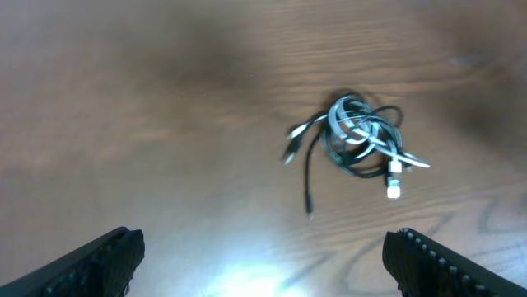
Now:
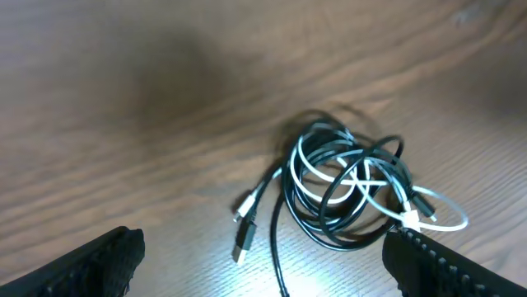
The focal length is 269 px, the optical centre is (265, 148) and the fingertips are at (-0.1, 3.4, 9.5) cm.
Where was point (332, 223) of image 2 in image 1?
[348, 157]
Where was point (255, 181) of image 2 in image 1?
[305, 120]
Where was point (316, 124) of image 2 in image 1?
[349, 96]
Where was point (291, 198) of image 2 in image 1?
[326, 135]
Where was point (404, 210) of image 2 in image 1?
[393, 160]
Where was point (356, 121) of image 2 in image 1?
[375, 104]
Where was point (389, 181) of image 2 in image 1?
[388, 144]
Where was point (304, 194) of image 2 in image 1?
[335, 134]
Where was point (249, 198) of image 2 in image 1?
[299, 127]
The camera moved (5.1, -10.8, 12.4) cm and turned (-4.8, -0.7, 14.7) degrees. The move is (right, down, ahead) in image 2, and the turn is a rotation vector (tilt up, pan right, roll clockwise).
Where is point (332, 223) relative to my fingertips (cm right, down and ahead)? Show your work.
Match in image 1: (348, 157)
Lens distortion: small
With the camera's turn undone = (348, 157) rotated by (4.8, 0.7, -14.7) degrees = (349, 113)
Disparity in y = 113 - 223 = -110 px
Pixels from centre = 113 - 148 = -35 px
Depth = (focal length * move down - pixels from centre * move ahead) / disparity = (269 * (-10.8) - (-35) * 12.4) / (-110) = (-2905.2 - (-434)) / (-110) = -2471.2 / (-110) = 22.5 cm
Right of the camera = (x - centre x) * depth / focal length = (332 - 265) * 22.5 / 269 = 5.6 cm
Down from the camera = (y - centre y) * depth / focal length = (223 - 148) * 22.5 / 269 = 6.3 cm
Offset = (right, down, depth) - fingertips = (5.6, 6.3, 22.5) - (-0.1, 3.4, 9.5) = (5.7, 2.9, 13.0) cm
Between the fingers? no
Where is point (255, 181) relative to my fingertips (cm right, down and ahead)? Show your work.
Match in image 1: (305, 120)
Lens distortion: small
With the camera's turn undone = (305, 120) rotated by (4.8, 0.7, -14.7) degrees = (297, 87)
Disparity in y = 87 - 181 = -94 px
Pixels from centre = 87 - 148 = -61 px
Depth = (focal length * move down - pixels from centre * move ahead) / disparity = (269 * (-10.8) - (-61) * 12.4) / (-94) = (-2905.2 - (-756.4)) / (-94) = -2148.8 / (-94) = 22.9 cm
Right of the camera = (x - centre x) * depth / focal length = (255 - 265) * 22.9 / 269 = -0.9 cm
Down from the camera = (y - centre y) * depth / focal length = (181 - 148) * 22.9 / 269 = 2.8 cm
Offset = (right, down, depth) - fingertips = (-0.9, 2.8, 22.9) - (-0.1, 3.4, 9.5) = (-0.8, -0.6, 13.4) cm
Between the fingers? no
